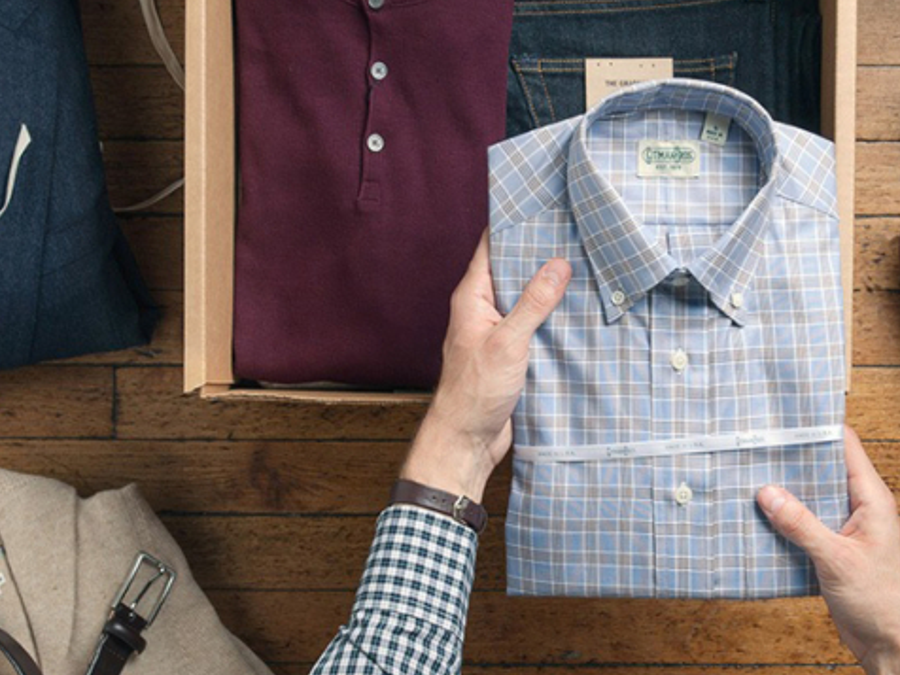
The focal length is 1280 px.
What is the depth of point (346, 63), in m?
0.878
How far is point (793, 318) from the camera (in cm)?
76.8
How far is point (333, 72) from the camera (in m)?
0.882
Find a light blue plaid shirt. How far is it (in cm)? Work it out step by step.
Pixel: (672, 345)
Endpoints: (668, 594), (679, 80)
Apparent size = √((679 − 668)² + (594 − 80)²) = 514 px
Real size ≈ 30.9 cm
Depth = focal length × real size / apparent size = 1280 × 30.9 / 514 = 76.9 cm
